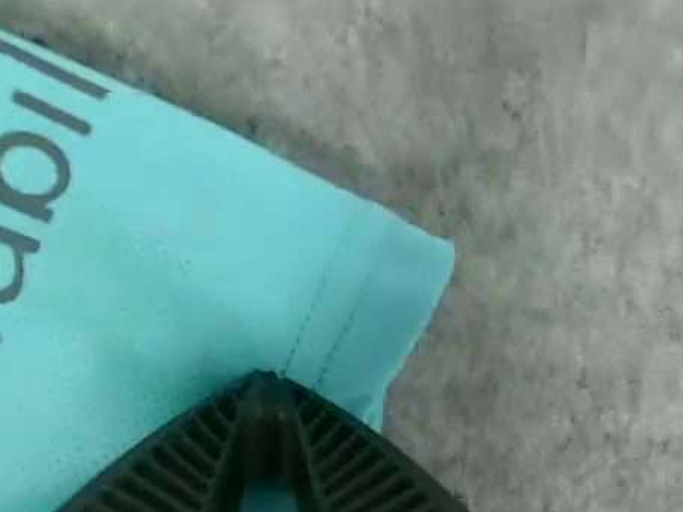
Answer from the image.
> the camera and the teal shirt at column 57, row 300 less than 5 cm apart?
no
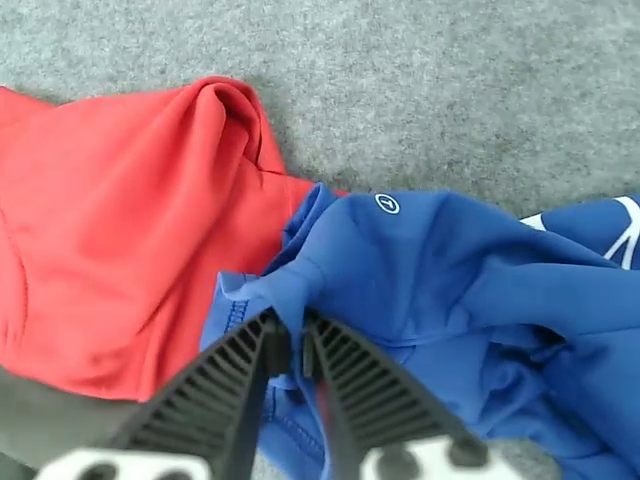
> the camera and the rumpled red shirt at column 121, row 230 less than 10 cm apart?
no
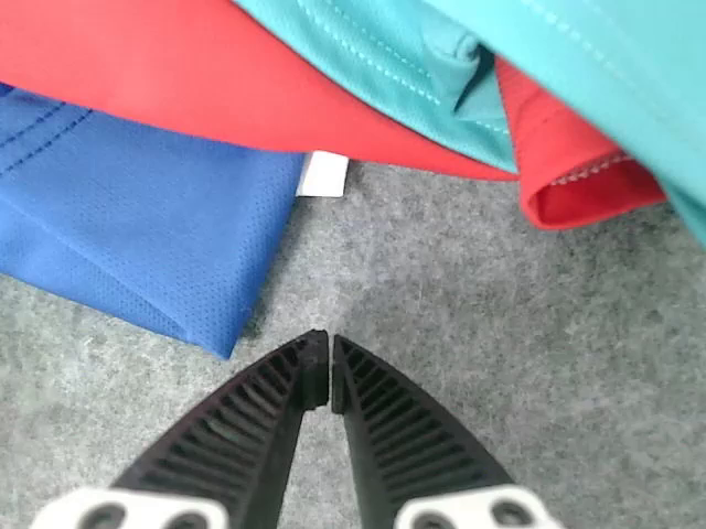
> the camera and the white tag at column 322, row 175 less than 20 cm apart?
yes
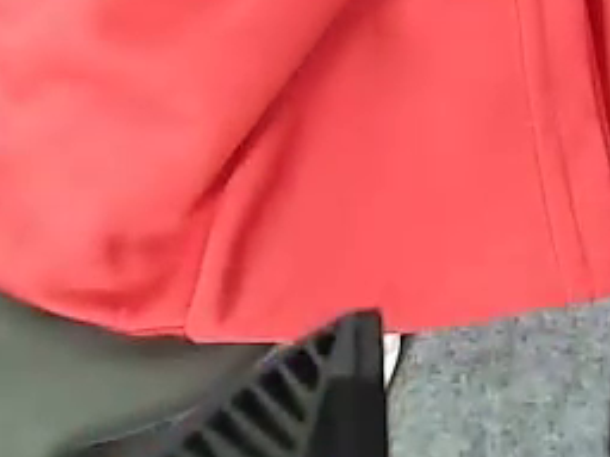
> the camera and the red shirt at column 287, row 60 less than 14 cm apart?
no
